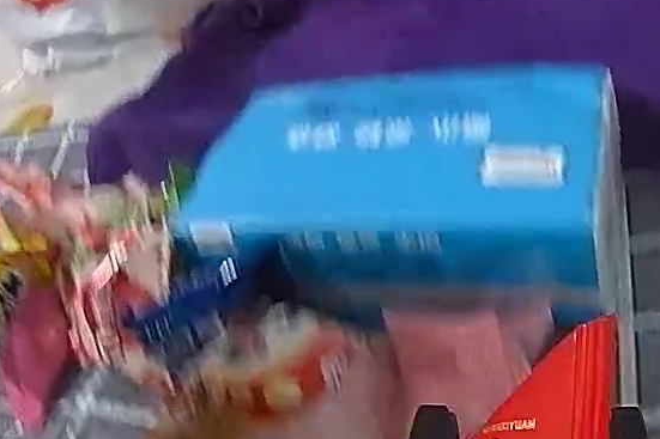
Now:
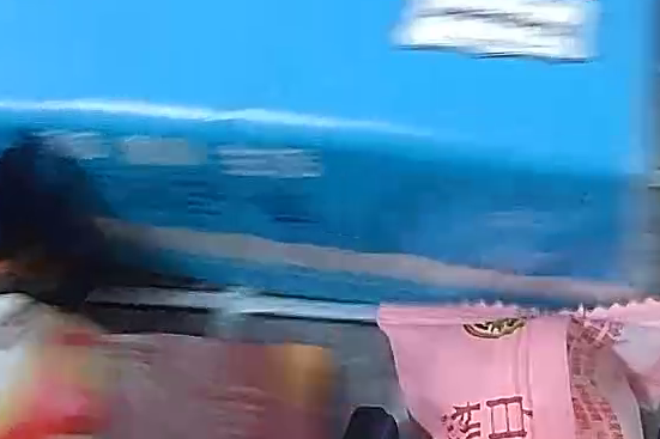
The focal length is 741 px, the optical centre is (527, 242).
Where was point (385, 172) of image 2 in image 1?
[471, 240]
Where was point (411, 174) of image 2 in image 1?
[484, 239]
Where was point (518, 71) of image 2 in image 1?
[529, 187]
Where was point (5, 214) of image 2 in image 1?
[253, 282]
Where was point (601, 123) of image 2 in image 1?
[569, 206]
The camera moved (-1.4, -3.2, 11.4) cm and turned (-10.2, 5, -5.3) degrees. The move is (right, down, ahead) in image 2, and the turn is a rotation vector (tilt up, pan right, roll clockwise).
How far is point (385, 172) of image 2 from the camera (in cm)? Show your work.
Match in image 1: (471, 240)
Lens distortion: small
Corrected for the turn = (471, 240) rotated by (10.2, -5, 5.3) degrees = (410, 98)
Disparity in y = 98 - 172 = -74 px
Pixels from centre = 98 - 242 = -144 px
Depth = (focal length * move down - pixels from centre * move ahead) / disparity = (741 * (-3.2) - (-144) * 11.4) / (-74) = (-2371.2 - (-1641.6)) / (-74) = -729.6 / (-74) = 9.9 cm
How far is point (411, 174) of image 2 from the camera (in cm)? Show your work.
Match in image 1: (484, 239)
Lens distortion: small
Corrected for the turn = (484, 239) rotated by (10.2, -5, 5.3) degrees = (424, 98)
Disparity in y = 98 - 174 = -76 px
Pixels from centre = 98 - 242 = -144 px
Depth = (focal length * move down - pixels from centre * move ahead) / disparity = (741 * (-3.2) - (-144) * 11.4) / (-76) = (-2371.2 - (-1641.6)) / (-76) = -729.6 / (-76) = 9.6 cm
